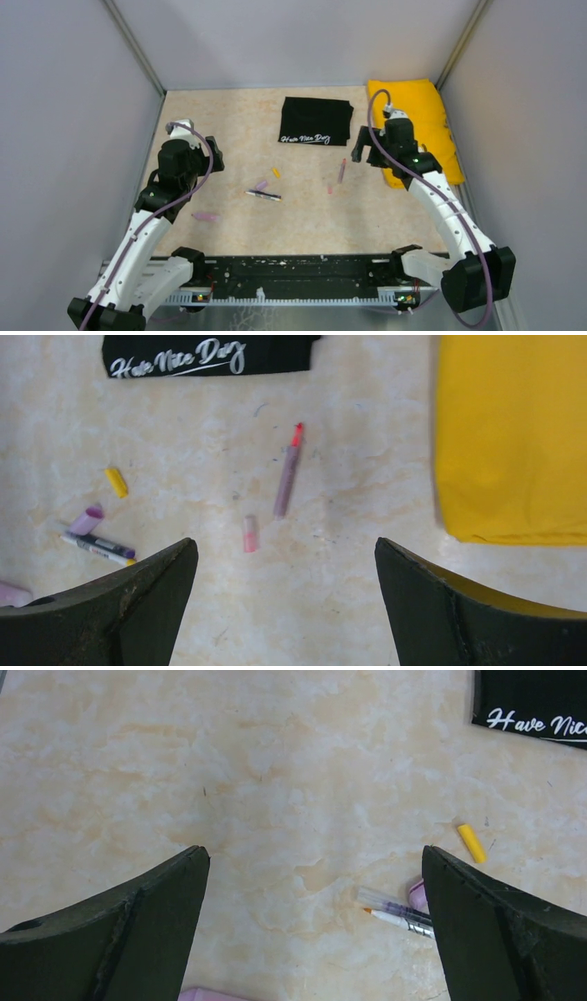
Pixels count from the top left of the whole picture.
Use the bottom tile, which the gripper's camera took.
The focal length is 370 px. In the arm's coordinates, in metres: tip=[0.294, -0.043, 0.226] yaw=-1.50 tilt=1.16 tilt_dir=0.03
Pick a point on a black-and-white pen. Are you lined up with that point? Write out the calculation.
Black-and-white pen: pixel (401, 920)
Going straight down, the gripper lands at: (293, 893)
Error right in the picture ≈ 0.100 m
Error up in the picture ≈ -0.024 m
Picture right, in the arm's axes = (cos(yaw), sin(yaw)) = (cos(-1.50), sin(-1.50)) = (0.071, -0.997)
Picture up, in the arm's axes = (-sin(yaw), cos(yaw)) = (0.997, 0.071)
Move = error right × picture right + error up × picture up = 0.100 × (0.071, -0.997) + (-0.024) × (0.997, 0.071) = (-0.017, -0.101) m
New position = tip + move = (0.294, -0.043) + (-0.017, -0.101) = (0.277, -0.144) m
Length of the move = √((-0.017)² + (-0.101)²) = 0.102 m
Lined up (within 0.02 m)? 0.102 ≥ 0.02, so no
